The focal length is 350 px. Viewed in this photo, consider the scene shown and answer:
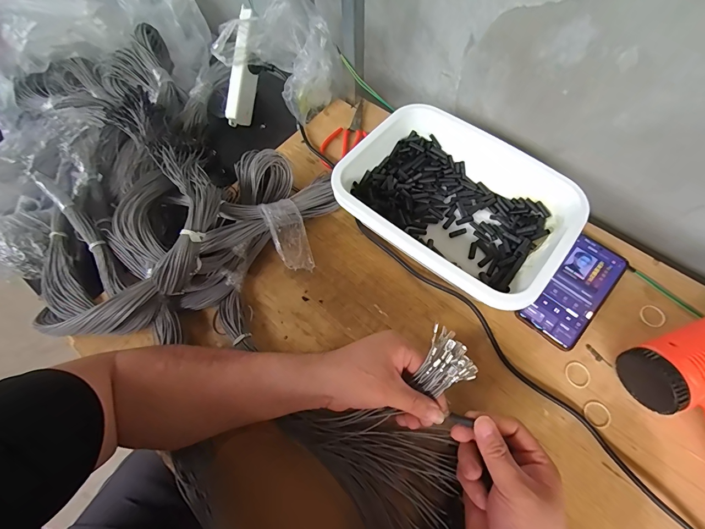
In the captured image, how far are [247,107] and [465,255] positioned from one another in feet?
1.659

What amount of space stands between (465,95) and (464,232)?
0.254 meters

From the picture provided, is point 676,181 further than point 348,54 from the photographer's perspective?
No

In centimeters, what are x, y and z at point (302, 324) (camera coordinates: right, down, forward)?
(-6.7, 8.1, 46.4)

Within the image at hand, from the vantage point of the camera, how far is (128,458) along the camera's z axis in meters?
0.498

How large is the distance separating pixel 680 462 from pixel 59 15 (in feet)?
3.839

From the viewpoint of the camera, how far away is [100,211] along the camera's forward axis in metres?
0.590

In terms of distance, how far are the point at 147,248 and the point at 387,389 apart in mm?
322

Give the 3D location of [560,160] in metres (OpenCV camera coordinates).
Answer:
(0.323, -0.161, 0.539)

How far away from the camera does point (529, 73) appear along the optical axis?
488mm

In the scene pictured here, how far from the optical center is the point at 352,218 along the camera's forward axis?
0.532 m

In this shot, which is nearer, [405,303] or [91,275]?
[405,303]

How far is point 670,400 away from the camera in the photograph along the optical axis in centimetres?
35.5

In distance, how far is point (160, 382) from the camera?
0.352m

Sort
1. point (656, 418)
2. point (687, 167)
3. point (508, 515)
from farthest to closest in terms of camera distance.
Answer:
point (687, 167), point (656, 418), point (508, 515)

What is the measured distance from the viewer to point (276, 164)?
49.0cm

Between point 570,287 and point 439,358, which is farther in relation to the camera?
point 570,287

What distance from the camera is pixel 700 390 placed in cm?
35.4

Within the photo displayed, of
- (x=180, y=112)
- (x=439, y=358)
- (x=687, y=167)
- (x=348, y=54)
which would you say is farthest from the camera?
(x=180, y=112)

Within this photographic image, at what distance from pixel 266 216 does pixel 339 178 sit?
106mm

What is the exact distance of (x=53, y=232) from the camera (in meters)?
0.530

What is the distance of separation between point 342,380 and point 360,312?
14.4cm

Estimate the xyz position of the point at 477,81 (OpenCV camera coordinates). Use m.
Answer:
(0.196, -0.289, 0.546)
